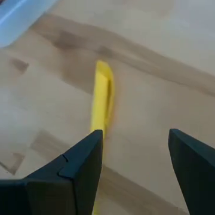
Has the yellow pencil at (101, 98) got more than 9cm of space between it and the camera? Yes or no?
Yes.
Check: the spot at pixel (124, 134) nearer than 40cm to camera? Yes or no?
Yes.
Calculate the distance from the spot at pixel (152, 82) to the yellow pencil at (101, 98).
4.3cm or so.
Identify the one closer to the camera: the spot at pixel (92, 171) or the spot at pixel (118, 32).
The spot at pixel (92, 171) is closest.
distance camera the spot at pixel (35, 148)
Roughly 16.6cm.
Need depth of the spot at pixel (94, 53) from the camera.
17.5cm, roughly.
